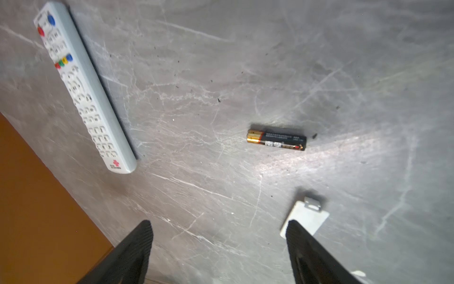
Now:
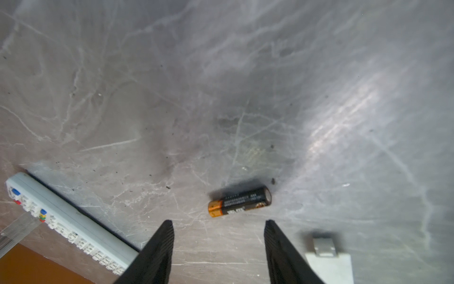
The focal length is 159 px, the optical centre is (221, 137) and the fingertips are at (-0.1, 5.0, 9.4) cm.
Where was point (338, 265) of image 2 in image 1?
[313, 219]
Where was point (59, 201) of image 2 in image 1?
[87, 58]
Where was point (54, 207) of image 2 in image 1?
[82, 61]
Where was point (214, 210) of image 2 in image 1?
[253, 136]
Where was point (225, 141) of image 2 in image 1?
[305, 84]
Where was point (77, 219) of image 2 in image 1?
[96, 86]
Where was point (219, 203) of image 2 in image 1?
[260, 132]
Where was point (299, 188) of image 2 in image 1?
[329, 150]
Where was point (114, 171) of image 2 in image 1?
[176, 59]
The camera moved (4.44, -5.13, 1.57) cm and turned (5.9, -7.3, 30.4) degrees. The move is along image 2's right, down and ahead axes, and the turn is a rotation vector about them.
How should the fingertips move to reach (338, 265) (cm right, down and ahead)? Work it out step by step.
Same point in image 1: (313, 219)
Lens distortion: small
Without the rotation = (313, 219) rotated by (-5.9, 7.3, -30.4) degrees = (386, 176)
Disparity in y = 176 − 265 = -89 px
Pixels from centre = 176 − 137 = 39 px
Depth = (focal length × move down − pixels from centre × move ahead) / disparity = (159 × (-5.13) − 39 × 1.57) / (-89) = (-815.67 − 61.23) / (-89) = -876.9 / (-89) = 9.9 cm
Right of the camera ≈ 7.2 cm
Down from the camera ≈ 7.4 cm
Offset = (right, down, depth) − fingertips = (7.2, 7.4, 9.9) − (-0.1, 5.0, 9.4) = (7.3, 2.4, 0.5) cm
Between the fingers? no
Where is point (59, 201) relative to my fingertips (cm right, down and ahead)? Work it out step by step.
Same point in image 1: (87, 58)
Lens distortion: small, but non-square pixels can throw off triangulation
Depth by eye ≈ 18.1 cm
Right of the camera ≈ -18.5 cm
Down from the camera ≈ 6.8 cm
Offset = (right, down, depth) − fingertips = (-18.5, 6.8, 18.1) − (-0.1, 5.0, 9.4) = (-18.4, 1.8, 8.7) cm
Between the fingers? no
